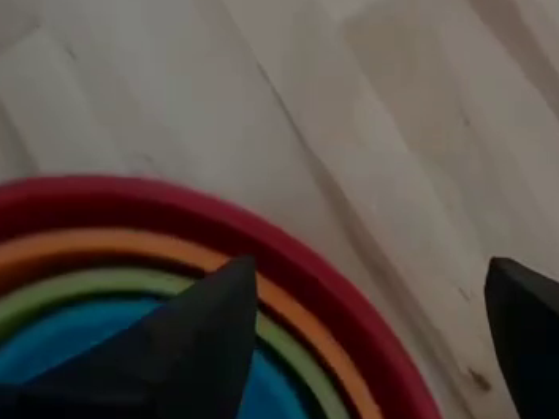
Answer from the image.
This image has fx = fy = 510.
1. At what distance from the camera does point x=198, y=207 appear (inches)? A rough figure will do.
7in
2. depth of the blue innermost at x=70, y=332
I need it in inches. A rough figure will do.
8in
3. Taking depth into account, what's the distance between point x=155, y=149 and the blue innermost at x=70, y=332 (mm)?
110mm
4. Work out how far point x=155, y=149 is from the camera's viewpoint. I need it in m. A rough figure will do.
0.29m
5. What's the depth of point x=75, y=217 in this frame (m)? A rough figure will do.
0.19m
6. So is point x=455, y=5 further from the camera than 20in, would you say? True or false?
false
